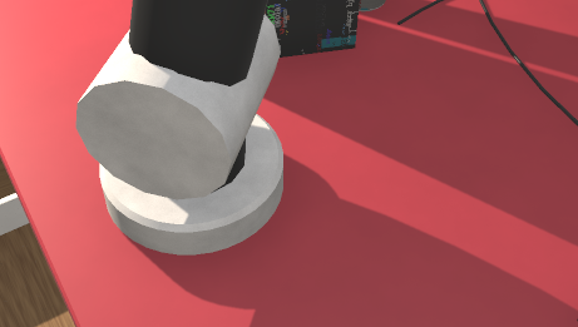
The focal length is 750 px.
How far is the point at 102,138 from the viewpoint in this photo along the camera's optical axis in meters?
0.502

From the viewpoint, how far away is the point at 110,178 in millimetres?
566

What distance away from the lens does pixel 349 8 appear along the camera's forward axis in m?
0.691

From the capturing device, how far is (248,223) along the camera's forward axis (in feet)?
1.831

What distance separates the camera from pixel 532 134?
652 millimetres

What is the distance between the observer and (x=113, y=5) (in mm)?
770

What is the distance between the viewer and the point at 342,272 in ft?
1.817

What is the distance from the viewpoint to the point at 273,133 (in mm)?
602

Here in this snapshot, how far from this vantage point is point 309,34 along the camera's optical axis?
2.308ft

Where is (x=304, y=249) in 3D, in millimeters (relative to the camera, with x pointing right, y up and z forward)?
(11, -64, 567)

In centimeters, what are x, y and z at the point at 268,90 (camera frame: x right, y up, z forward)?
(-1.8, 6.6, 68.6)

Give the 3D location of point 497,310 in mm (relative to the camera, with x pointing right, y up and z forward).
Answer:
(147, -104, 533)
